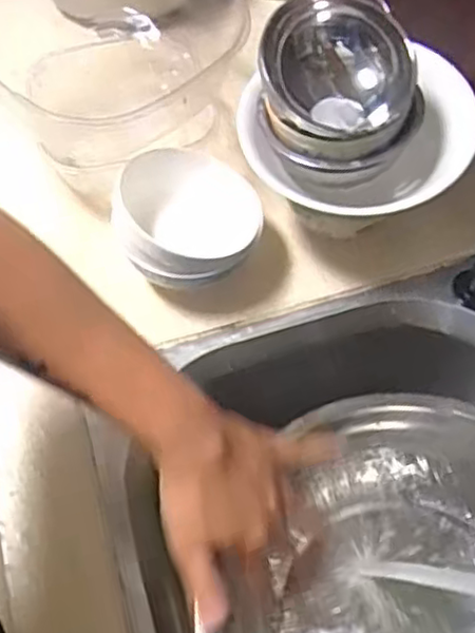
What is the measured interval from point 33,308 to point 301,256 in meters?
0.362

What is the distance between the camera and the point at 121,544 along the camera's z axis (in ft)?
1.789

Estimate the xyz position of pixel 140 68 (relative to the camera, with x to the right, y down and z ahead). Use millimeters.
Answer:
(-101, -260, 713)

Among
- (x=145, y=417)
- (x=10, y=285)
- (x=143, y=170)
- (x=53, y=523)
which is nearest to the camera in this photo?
(x=10, y=285)

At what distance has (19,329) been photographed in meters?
0.378

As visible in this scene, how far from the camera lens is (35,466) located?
55.0 centimetres

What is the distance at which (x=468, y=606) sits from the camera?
54.7 cm

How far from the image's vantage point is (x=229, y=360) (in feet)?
2.095

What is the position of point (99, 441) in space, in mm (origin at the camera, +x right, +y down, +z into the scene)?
(-108, 96, 556)

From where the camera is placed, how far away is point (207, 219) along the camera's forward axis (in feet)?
2.229

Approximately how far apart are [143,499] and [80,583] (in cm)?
7.3

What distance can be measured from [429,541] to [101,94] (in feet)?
1.685

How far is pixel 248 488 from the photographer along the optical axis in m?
0.455

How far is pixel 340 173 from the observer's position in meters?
0.566

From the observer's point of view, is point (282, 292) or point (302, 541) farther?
point (282, 292)

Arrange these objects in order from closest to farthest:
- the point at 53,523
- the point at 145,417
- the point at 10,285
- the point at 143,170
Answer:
the point at 10,285 < the point at 145,417 < the point at 53,523 < the point at 143,170

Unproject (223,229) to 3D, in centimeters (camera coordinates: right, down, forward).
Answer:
(-1.4, -8.6, 68.5)

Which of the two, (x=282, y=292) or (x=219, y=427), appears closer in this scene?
(x=219, y=427)

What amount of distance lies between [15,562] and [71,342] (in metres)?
0.226

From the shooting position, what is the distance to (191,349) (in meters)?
0.627

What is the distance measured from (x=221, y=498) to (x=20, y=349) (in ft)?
0.499

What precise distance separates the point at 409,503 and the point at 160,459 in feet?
0.832
